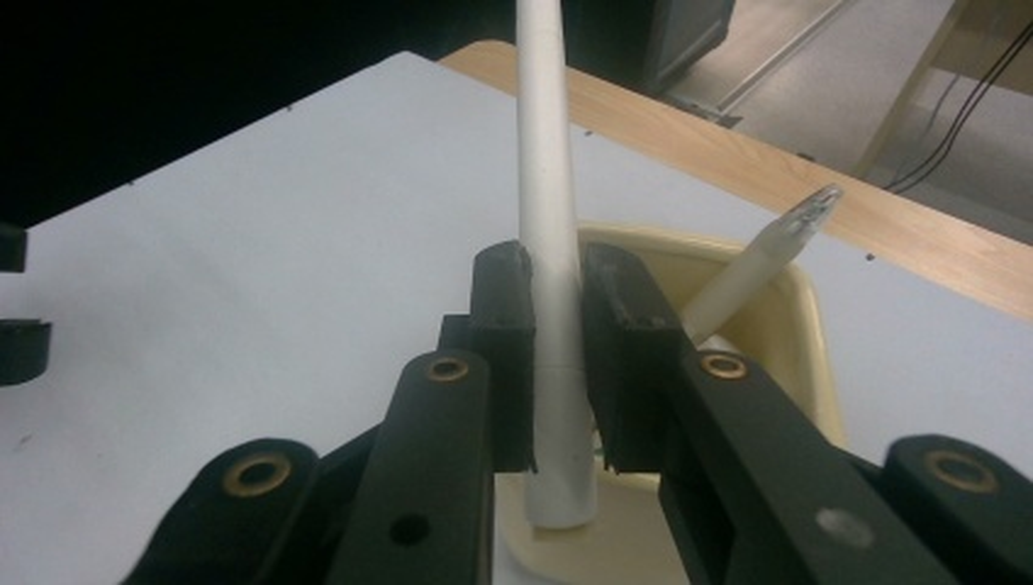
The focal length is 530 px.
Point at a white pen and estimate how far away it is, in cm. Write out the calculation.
Location: (783, 237)
Edges: (749, 247), (776, 275)
Apparent size = sqrt((776 - 749)^2 + (275 - 247)^2) = 39 px
Real size ≈ 1.1 cm
Depth = focal length * real size / apparent size = 530 * 1.1 / 39 = 14.9 cm
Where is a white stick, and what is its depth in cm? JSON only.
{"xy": [561, 486], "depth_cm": 8.2}
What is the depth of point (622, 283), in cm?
8.9
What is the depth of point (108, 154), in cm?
44.1
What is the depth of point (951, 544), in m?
0.052
